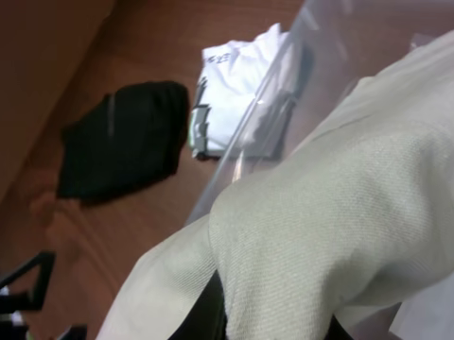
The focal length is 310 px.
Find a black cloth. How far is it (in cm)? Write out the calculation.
Position in the image: (124, 142)
Endpoints: (118, 194), (129, 86)
Size in the image = sqrt((129 - 118)**2 + (194 - 86)**2) = 109 px
Physical size ~ 18.1 cm
Distance = focal length * physical size / size in the image = 310 * 18.1 / 109 = 51.5 cm
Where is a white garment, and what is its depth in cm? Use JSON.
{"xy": [378, 189], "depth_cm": 8.7}
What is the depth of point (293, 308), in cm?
6.6
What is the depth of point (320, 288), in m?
0.068
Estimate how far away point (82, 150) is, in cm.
52.4
